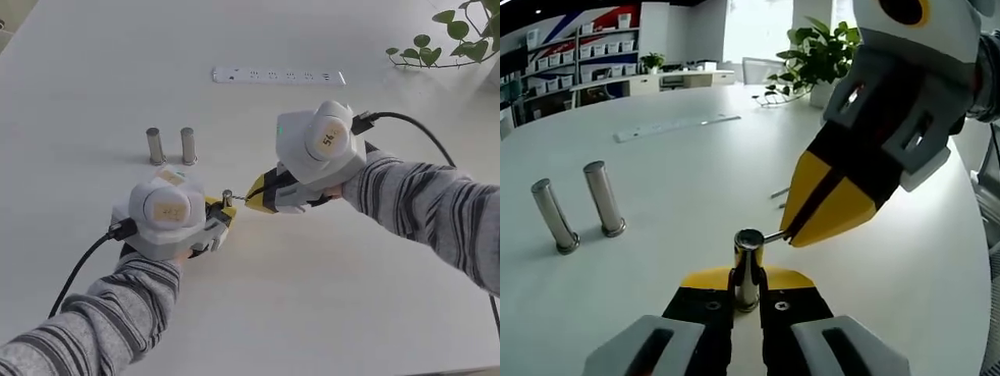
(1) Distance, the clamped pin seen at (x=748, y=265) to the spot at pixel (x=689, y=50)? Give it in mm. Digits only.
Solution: 5866
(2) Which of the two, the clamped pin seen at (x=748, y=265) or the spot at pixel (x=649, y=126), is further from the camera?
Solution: spot at pixel (x=649, y=126)
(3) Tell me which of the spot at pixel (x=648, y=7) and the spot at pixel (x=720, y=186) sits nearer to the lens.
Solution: spot at pixel (x=720, y=186)
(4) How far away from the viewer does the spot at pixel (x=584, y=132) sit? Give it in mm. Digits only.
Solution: 382
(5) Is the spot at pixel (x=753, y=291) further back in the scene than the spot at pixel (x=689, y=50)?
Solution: No
